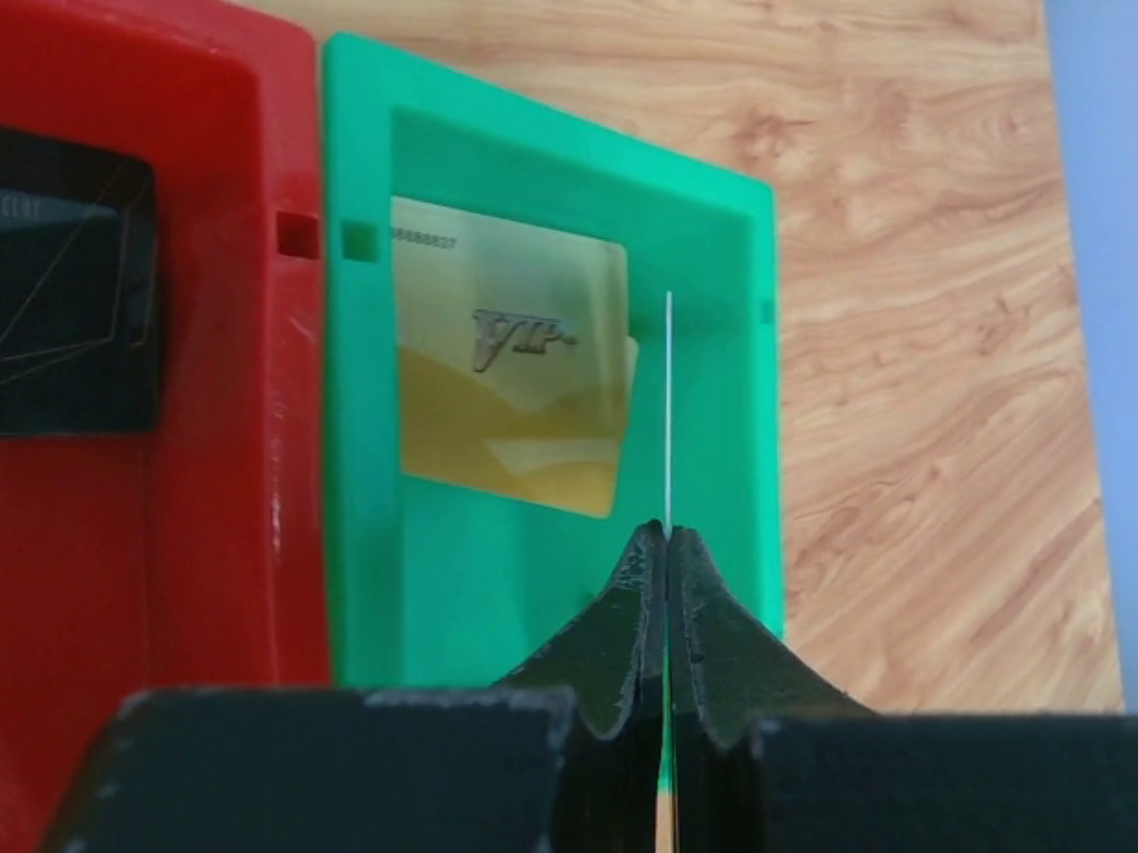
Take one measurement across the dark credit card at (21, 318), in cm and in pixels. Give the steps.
Physical size ≈ 5.3 cm
Opposite edges: (21, 133), (21, 435)
Size in pixels = 435 − 133 = 302 px
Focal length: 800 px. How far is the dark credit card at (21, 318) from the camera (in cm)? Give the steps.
Depth = focal length × physical size ÷ size in pixels = 800 × 5.3 ÷ 302 = 14.0 cm
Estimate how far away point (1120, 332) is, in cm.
63.6
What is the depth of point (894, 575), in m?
0.412
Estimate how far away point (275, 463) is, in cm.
12.4
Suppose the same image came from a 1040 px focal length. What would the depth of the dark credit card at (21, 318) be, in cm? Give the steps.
Depth = focal length × physical size ÷ size in pixels = 1040 × 5.3 ÷ 302 = 18.3 cm
